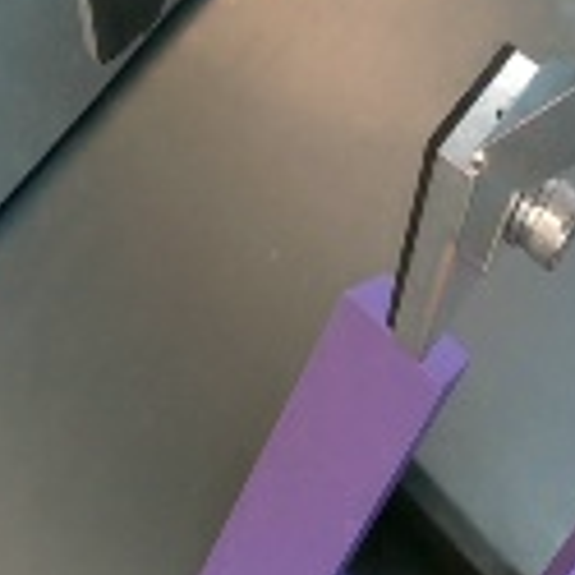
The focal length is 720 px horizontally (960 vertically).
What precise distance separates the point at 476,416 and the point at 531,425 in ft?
0.063

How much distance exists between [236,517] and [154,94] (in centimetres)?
16.6

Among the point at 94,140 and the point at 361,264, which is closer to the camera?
the point at 361,264

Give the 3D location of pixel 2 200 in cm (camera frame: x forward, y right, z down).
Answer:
(29.0, -11.9, -2.7)

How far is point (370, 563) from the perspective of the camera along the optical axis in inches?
9.67

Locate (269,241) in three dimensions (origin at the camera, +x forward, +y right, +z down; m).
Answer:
(0.291, -0.008, -0.014)

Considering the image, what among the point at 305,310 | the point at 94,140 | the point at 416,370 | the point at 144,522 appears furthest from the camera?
the point at 94,140

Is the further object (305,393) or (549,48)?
(549,48)

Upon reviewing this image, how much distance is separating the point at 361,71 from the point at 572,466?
0.147 meters

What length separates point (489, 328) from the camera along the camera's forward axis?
0.913 ft

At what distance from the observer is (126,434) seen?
26.7cm

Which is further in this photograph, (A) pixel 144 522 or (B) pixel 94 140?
(B) pixel 94 140

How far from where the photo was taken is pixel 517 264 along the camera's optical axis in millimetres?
286

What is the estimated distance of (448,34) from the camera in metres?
0.321

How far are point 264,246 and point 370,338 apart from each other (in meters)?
0.117

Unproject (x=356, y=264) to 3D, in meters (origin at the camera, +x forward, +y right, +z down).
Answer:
(0.288, 0.027, -0.007)

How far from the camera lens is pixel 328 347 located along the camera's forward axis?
0.185 meters

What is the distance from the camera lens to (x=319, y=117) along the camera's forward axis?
30.9 centimetres

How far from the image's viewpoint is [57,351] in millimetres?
278

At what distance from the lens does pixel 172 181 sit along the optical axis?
30.1 cm

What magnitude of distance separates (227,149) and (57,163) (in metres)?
0.074

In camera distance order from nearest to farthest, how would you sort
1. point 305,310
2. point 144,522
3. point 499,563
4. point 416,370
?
point 416,370 < point 499,563 < point 144,522 < point 305,310

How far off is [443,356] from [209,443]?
0.359 feet
